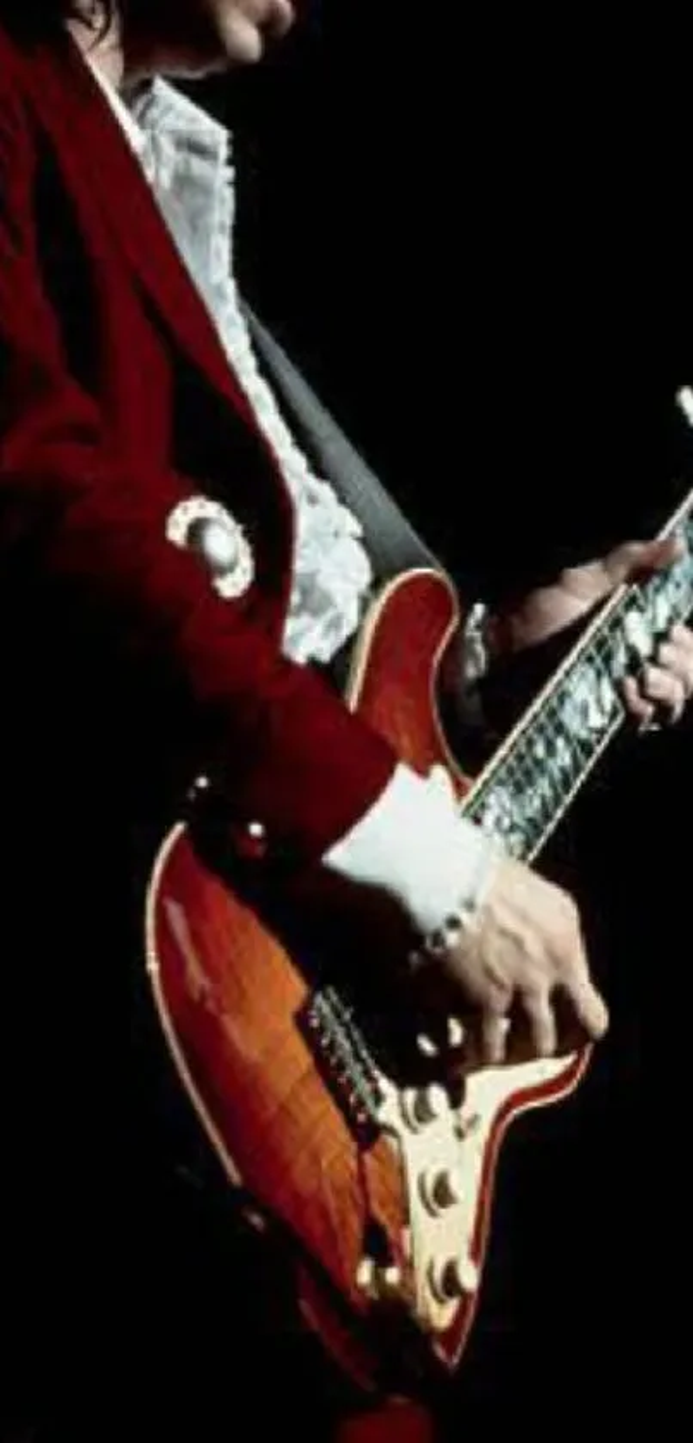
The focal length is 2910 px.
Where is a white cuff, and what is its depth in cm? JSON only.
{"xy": [418, 850], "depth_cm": 138.8}
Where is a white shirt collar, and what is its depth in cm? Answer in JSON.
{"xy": [164, 117], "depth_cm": 181.8}
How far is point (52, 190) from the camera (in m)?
1.47
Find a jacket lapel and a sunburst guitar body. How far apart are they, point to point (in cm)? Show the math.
Jacket lapel: at (126, 205), depth ≈ 151.7 cm
Sunburst guitar body: at (325, 1074), depth ≈ 155.7 cm
Gap in the image plane ≈ 46.9 cm
Depth gap = 155.7 − 151.7 = 4.0 cm
Distance = √(gap in the image plane² + depth gap²) = √(46.9² + 4.0²) = 47.1 cm
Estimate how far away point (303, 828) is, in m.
1.37
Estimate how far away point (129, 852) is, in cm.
144.6
